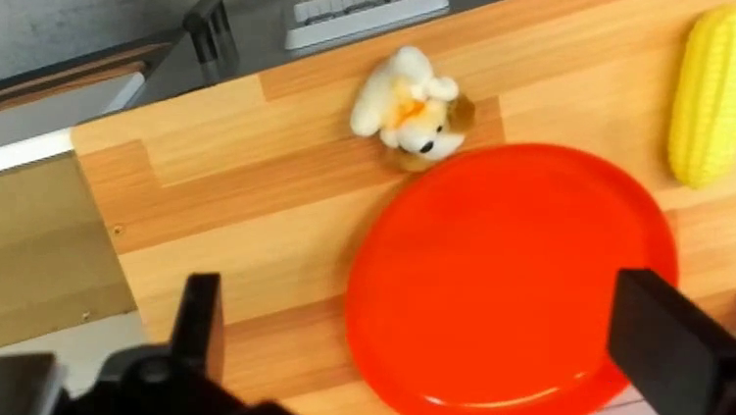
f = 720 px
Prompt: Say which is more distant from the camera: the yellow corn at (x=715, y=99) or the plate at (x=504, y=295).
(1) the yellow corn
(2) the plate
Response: 2

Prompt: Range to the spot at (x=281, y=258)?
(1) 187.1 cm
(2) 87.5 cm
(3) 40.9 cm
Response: 3

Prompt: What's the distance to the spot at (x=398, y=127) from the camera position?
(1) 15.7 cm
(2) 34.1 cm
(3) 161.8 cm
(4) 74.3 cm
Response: 2

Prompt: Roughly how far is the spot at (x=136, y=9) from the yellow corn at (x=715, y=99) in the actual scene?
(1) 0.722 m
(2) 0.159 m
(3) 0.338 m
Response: 1

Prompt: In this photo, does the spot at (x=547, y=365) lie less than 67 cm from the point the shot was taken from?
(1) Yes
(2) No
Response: 1

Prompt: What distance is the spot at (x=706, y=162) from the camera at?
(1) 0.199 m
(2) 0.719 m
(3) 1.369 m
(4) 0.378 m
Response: 4

